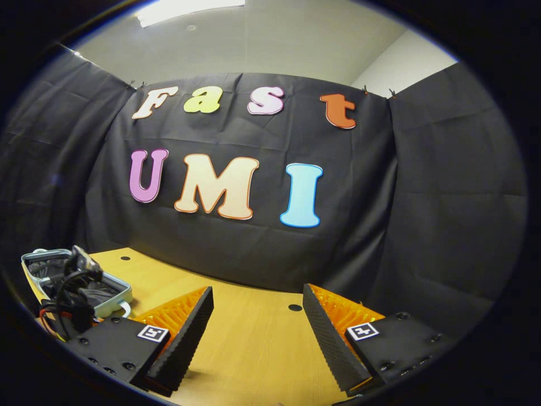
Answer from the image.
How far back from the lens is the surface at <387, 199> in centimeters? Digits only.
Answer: 75.3
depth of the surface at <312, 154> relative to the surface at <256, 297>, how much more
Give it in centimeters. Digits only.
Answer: 13.9
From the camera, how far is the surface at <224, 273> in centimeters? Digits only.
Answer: 75.7
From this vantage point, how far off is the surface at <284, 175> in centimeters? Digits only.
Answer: 79.2
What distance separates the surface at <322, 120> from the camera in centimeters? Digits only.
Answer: 81.5
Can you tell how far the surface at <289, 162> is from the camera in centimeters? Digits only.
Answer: 79.9
